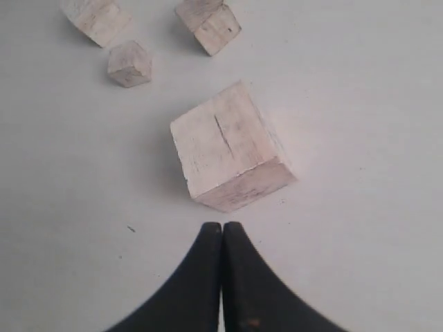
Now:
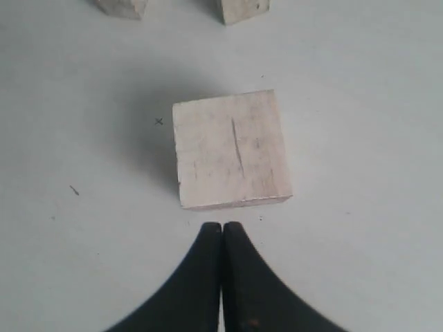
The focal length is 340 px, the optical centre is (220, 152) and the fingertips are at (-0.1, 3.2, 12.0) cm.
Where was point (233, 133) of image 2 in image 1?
[218, 126]
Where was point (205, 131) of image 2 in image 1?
[196, 133]
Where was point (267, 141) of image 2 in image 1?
[245, 121]
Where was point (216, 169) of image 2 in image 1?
[211, 159]
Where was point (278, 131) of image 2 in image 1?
[253, 111]
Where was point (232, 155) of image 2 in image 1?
[221, 143]
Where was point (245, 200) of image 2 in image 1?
[239, 174]
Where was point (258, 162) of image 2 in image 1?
[242, 140]
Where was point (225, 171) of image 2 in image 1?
[218, 158]
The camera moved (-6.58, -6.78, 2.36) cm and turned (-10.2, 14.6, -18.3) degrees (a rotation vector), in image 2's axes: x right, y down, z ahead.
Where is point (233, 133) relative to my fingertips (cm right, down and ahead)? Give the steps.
Same point in image 1: (218, 126)
Lens distortion: small
With the camera's turn undone = (218, 126) rotated by (10.2, -14.6, 18.3) degrees = (148, 49)
Disparity in x = 148 - 233 = -85 px
Pixels from centre = 148 - 220 = -72 px
Depth = (focal length * move right - pixels from centre * move ahead) / disparity = (340 * (-6.58) - (-72) * 2.36) / (-85) = (-2237.2 - (-169.92)) / (-85) = -2067.28 / (-85) = 24.3 cm
Right of the camera = (x - centre x) * depth / focal length = (233 - 220) * 24.3 / 340 = 0.9 cm
Down from the camera = (y - centre y) * depth / focal length = (133 - 152) * 24.3 / 340 = -1.4 cm
From the fingertips = (right, down, depth) - fingertips = (0.9, -1.4, 24.3) - (-0.1, 3.2, 12.0) = (1.0, -4.6, 12.3) cm
Between the fingers? no
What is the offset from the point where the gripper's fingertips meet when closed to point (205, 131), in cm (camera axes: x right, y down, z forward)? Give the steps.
Same point in image 1: (196, 133)
Lens distortion: small
With the camera's turn undone = (196, 133) rotated by (10.2, -14.6, 18.3) degrees = (123, 47)
Disparity in y = 47 - 131 = -84 px
Pixels from centre = 47 - 152 = -105 px
Depth = (focal length * move down - pixels from centre * move ahead) / disparity = (340 * (-6.78) - (-105) * 2.36) / (-84) = (-2305.2 - (-247.8)) / (-84) = -2057.4 / (-84) = 24.5 cm
Right of the camera = (x - centre x) * depth / focal length = (205 - 220) * 24.5 / 340 = -1.1 cm
Down from the camera = (y - centre y) * depth / focal length = (131 - 152) * 24.5 / 340 = -1.5 cm
From the fingertips = (right, down, depth) - fingertips = (-1.1, -1.5, 24.5) - (-0.1, 3.2, 12.0) = (-1.0, -4.7, 12.5) cm
Between the fingers? no
